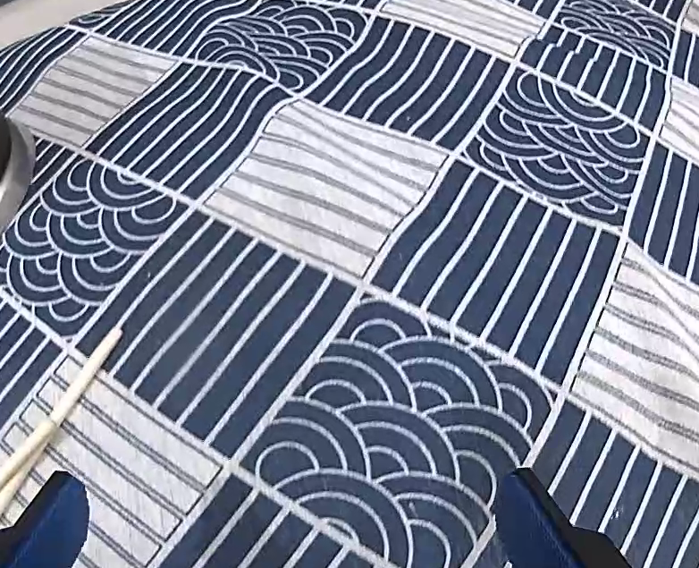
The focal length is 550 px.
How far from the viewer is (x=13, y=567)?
2.71 inches

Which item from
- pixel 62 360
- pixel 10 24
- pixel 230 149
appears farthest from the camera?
pixel 10 24

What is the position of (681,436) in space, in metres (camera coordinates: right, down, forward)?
(0.114, 0.048, 0.157)

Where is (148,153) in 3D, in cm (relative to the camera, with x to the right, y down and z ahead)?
(-8.7, -5.9, 22.7)

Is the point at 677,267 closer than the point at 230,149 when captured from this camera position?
Yes

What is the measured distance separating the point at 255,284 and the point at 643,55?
255mm

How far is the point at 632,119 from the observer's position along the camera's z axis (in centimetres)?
23.4

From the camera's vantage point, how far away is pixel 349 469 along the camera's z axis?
15.6cm

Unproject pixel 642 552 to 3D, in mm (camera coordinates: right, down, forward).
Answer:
(94, 80, 139)

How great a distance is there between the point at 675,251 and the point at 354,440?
14.9 cm

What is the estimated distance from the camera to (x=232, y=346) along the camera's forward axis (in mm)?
177

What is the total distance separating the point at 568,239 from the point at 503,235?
0.027m

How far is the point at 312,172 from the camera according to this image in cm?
21.4

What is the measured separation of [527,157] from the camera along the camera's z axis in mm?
219

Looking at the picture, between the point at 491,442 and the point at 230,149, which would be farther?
the point at 230,149

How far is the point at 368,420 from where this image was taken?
0.537ft

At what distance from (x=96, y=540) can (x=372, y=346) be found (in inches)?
4.25

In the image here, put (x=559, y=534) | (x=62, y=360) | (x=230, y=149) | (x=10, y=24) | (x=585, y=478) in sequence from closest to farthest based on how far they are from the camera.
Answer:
(x=559, y=534)
(x=585, y=478)
(x=62, y=360)
(x=230, y=149)
(x=10, y=24)

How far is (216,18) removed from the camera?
279 mm

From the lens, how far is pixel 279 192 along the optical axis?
21.1 centimetres

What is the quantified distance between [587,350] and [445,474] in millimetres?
66

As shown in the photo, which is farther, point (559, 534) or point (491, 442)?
point (491, 442)

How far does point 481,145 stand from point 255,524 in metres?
0.170
